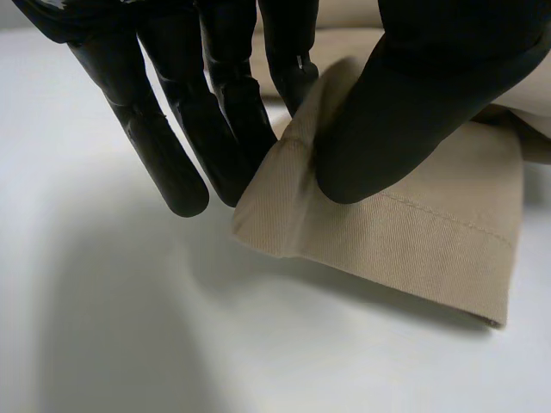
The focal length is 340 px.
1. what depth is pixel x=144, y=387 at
I'd estimate 0.219 meters.
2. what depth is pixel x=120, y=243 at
I'd estimate 0.279 meters.
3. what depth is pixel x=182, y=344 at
I'd estimate 0.238 meters.
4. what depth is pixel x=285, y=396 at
I'd estimate 0.226 meters.
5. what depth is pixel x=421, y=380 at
I'd estimate 0.242 meters.
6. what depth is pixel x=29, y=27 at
I'd estimate 0.493 meters.
